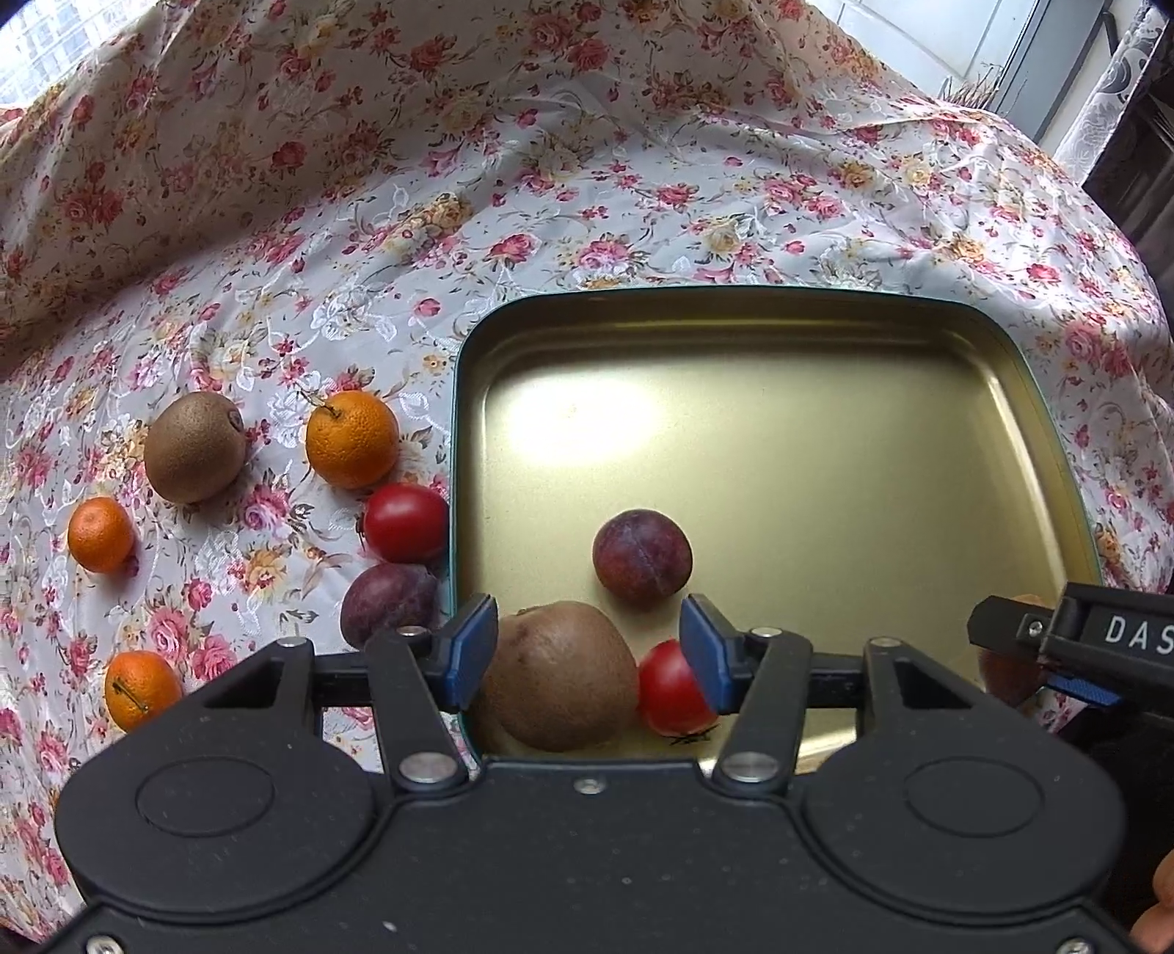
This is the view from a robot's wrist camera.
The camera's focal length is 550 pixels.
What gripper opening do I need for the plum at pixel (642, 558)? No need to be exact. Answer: approximately 36 millimeters
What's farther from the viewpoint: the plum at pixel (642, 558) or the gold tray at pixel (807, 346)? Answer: the gold tray
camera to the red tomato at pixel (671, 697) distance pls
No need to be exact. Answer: approximately 178 millimeters
